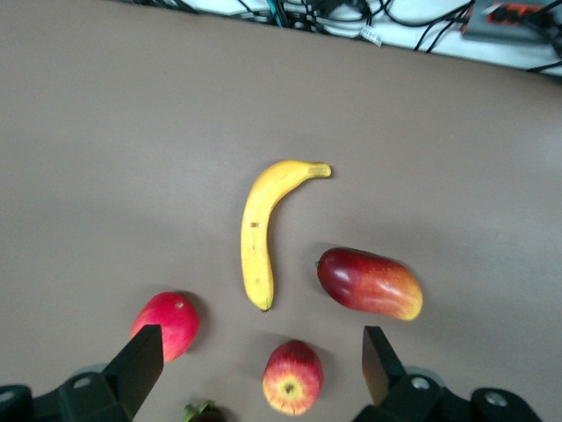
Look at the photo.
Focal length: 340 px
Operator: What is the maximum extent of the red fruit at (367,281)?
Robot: Approximately 116 mm.
